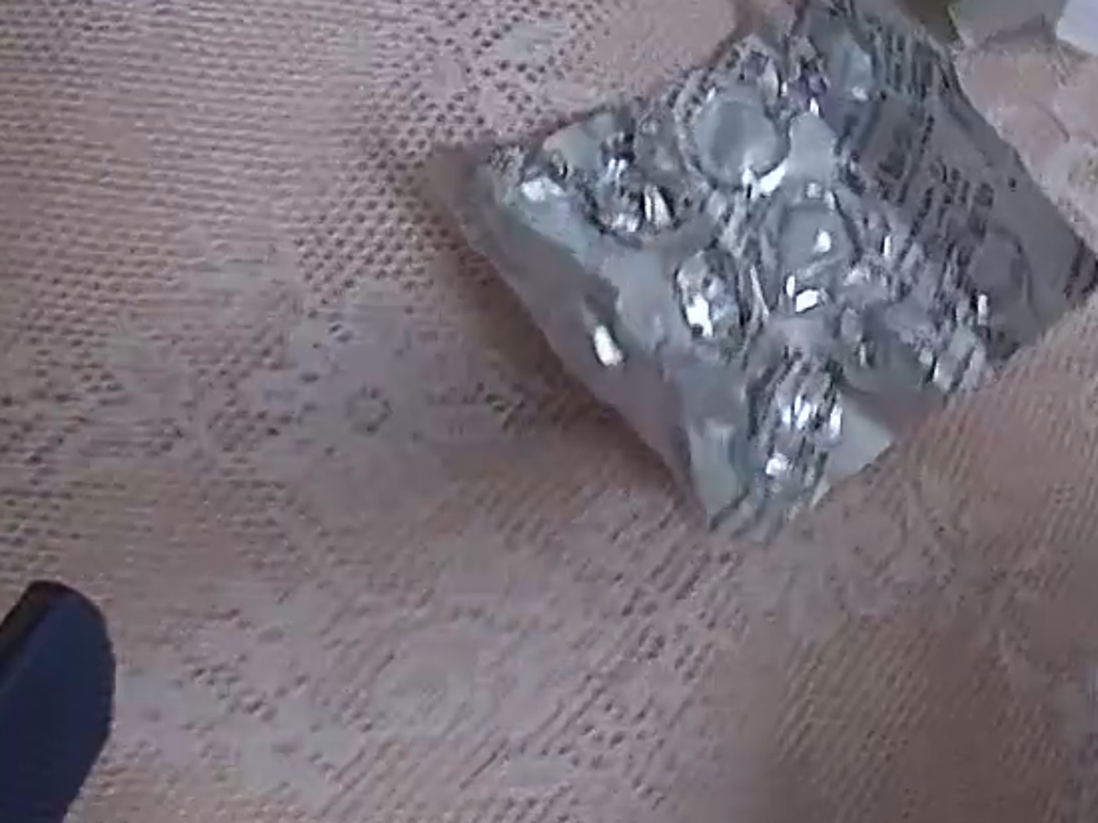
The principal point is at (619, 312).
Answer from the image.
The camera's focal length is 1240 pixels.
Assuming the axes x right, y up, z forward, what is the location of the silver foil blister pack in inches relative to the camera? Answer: (1.2, 0.2, 7.9)
